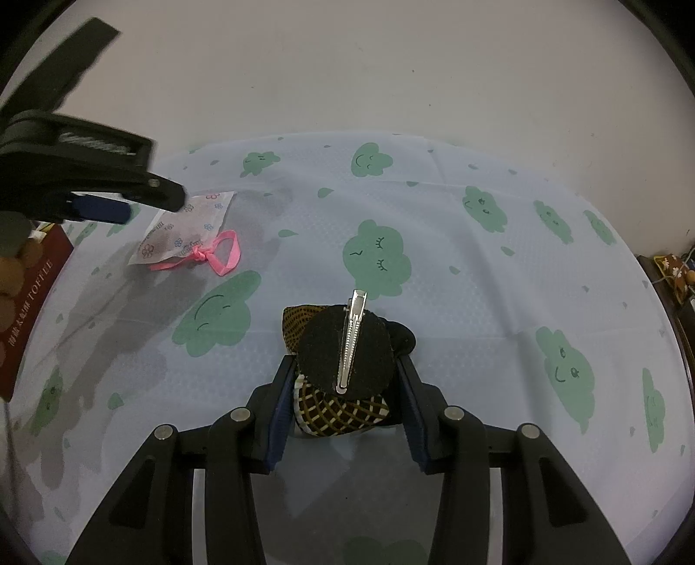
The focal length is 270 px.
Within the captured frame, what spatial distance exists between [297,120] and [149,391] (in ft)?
1.10

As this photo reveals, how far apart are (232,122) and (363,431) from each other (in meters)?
0.39

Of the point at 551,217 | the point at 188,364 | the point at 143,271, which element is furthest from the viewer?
the point at 551,217

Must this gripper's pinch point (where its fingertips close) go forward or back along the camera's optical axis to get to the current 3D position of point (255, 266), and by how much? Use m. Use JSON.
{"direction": "forward", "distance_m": 0.038}

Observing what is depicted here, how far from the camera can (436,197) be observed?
0.21 meters

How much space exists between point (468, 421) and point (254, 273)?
0.471ft

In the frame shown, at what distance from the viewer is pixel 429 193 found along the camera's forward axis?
218mm

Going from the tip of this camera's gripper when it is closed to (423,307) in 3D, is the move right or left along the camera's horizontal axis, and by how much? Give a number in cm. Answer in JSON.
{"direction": "right", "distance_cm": 4.2}

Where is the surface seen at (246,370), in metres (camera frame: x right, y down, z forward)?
(-0.048, 0.037, 0.122)

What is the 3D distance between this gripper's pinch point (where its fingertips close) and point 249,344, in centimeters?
5.2

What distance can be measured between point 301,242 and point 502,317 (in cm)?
13.7

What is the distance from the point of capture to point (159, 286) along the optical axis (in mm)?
160

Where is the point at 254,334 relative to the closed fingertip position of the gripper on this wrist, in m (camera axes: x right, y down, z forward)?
(-0.049, -0.016, 0.006)

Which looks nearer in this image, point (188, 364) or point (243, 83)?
point (188, 364)

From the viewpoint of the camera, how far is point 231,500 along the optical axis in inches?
1.72

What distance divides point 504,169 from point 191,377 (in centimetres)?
36.5

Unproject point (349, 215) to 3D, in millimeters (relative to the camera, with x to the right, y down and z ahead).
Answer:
(3, -61, 197)

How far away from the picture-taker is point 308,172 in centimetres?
24.5

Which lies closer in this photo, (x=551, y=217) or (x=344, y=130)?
(x=551, y=217)

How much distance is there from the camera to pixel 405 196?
21.4cm

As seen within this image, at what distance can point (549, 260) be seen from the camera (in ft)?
0.55

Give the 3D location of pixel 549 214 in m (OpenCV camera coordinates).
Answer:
(0.210, -0.083, 0.208)

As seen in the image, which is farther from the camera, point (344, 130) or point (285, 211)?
point (344, 130)

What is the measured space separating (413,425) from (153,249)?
0.700ft

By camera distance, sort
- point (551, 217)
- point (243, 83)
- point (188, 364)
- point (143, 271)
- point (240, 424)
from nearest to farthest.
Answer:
point (240, 424) < point (188, 364) < point (143, 271) < point (551, 217) < point (243, 83)

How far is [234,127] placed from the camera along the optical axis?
0.980 feet

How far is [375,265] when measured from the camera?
0.537 ft
